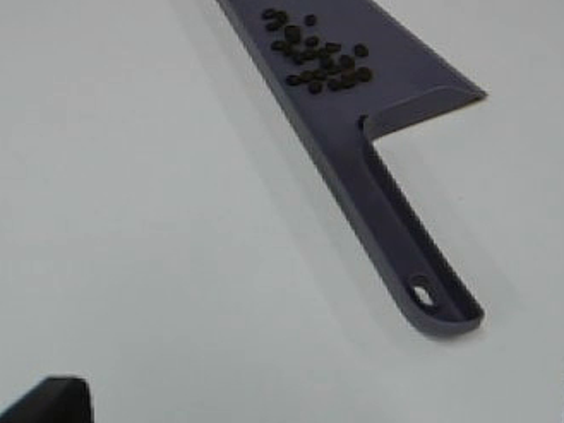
The surface at 475,100 appears at a camera distance of 50 centimeters.
Comparing the surface at 151,264 and the surface at 114,45, the smaller distance from the camera belongs to the surface at 151,264.
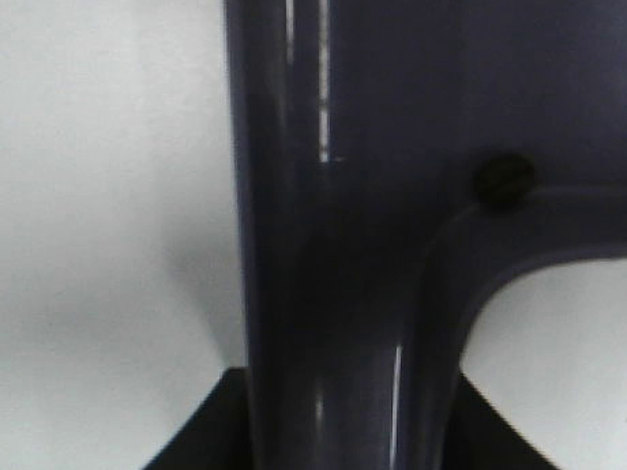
The surface at 64,455 appears at a camera distance of 14 centimeters.
